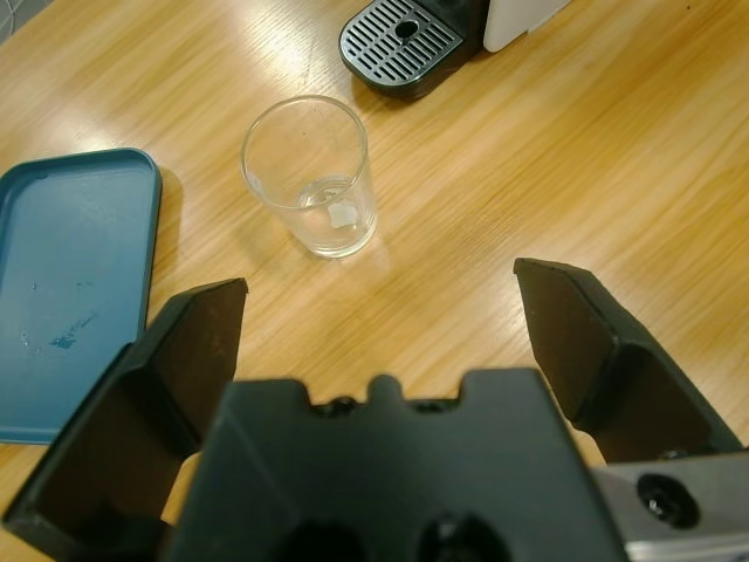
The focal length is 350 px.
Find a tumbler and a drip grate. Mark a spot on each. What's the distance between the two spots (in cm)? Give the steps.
Tumbler: pixel (310, 176), depth ≈ 26.5 cm
Drip grate: pixel (402, 41), depth ≈ 27.0 cm
Difference across the image ≈ 12.8 cm
Depth difference = 27.0 − 26.5 = 0.5 cm
Total distance = √(difference across the image² + depth difference²) = √(12.8² + 0.5²) = 12.8 cm
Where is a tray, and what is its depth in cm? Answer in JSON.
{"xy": [69, 268], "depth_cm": 28.6}
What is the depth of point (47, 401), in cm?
26.4
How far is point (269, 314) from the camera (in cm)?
26.3
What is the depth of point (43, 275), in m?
0.288
